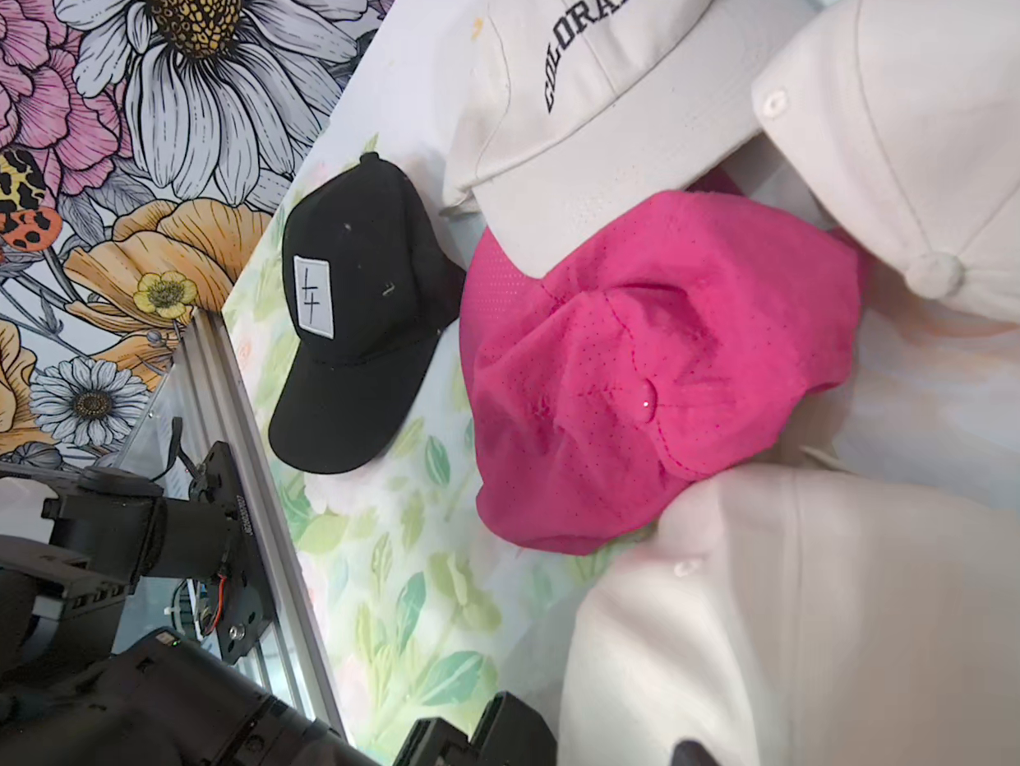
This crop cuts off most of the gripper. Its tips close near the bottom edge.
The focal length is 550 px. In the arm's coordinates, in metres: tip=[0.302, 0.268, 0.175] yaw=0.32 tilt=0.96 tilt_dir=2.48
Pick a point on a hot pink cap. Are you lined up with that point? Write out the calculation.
Hot pink cap: pixel (639, 367)
Going straight down, the gripper lands at: (654, 716)
Offset right in the image ~ -0.016 m
Offset up in the image ~ 0.108 m
Image right, in the arm's axes = (cos(yaw), sin(yaw)) = (cos(0.32), sin(0.32)) = (0.949, 0.315)
Image up, in the arm's axes = (-sin(yaw), cos(yaw)) = (-0.315, 0.949)
Move = offset right * image right + offset up * image up = -0.016 * (0.949, 0.315) + 0.108 * (-0.315, 0.949) = (-0.049, 0.097) m
Target = tip + move = (0.302, 0.268) + (-0.049, 0.097) = (0.253, 0.365) m
Distance to move = sqrt((-0.049)**2 + 0.097**2) = 0.109 m
Lined up (within 0.02 m)? 0.109 >= 0.02, so no
